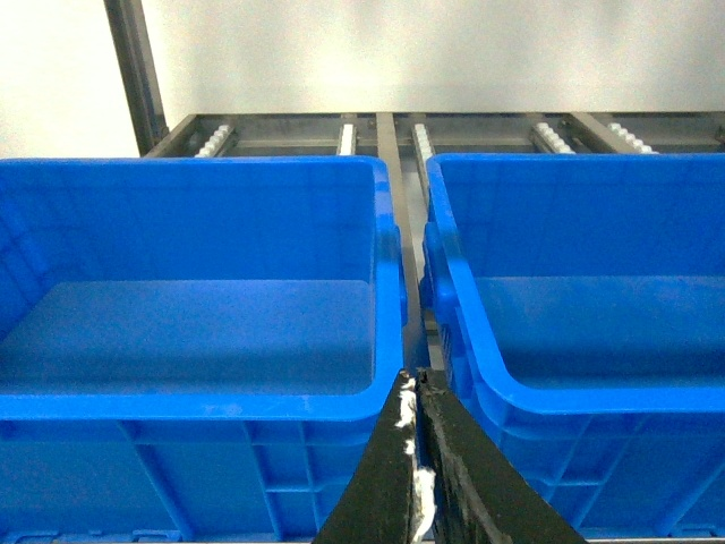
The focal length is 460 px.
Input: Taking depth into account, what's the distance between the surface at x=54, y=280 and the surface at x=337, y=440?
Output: roughly 48.9 cm
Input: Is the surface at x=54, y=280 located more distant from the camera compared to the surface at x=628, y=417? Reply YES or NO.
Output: YES
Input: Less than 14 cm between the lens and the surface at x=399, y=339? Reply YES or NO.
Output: NO
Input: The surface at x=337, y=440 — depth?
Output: roughly 23.4 cm
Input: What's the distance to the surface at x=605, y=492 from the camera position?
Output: roughly 28.1 cm
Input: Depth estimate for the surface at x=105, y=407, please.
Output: roughly 22.1 cm
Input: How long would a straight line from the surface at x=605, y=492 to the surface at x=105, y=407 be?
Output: roughly 28.8 cm
